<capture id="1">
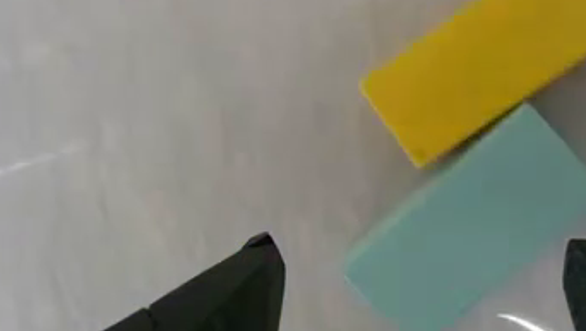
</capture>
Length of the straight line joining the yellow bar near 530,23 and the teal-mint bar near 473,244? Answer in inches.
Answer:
2.2
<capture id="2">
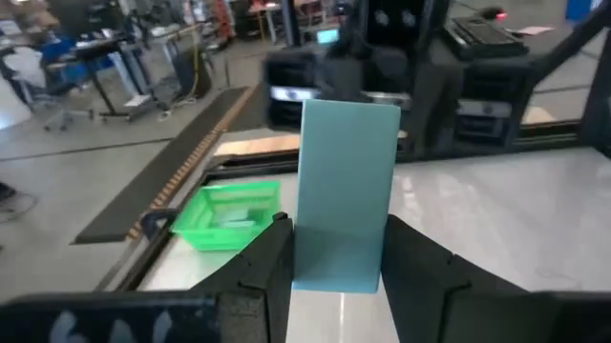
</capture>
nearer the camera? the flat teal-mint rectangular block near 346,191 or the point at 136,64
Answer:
flat teal-mint rectangular block near 346,191
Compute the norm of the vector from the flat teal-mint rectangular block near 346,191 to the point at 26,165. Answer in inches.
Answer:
187.9
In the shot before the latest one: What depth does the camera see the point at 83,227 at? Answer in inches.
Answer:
6.5
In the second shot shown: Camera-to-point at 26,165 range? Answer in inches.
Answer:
139.8
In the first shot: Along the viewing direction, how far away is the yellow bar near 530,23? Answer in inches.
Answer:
4.8
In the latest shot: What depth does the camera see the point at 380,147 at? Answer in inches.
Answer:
3.7
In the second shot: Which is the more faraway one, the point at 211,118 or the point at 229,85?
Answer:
point at 229,85
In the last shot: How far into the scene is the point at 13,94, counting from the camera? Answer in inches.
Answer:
176.1
